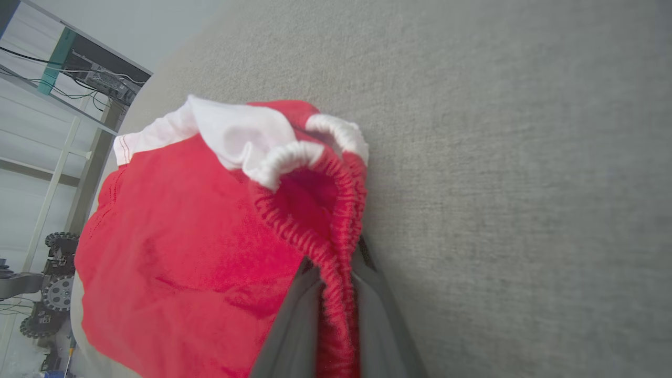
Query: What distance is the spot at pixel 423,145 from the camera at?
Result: About 9.0 centimetres.
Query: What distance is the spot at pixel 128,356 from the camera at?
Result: About 13.2 centimetres.
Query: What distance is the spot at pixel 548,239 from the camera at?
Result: About 6.3 centimetres.
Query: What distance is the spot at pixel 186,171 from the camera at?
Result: About 16.1 centimetres.
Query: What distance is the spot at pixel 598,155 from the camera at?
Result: About 6.2 centimetres.
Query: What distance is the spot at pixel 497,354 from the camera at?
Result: About 6.2 centimetres.
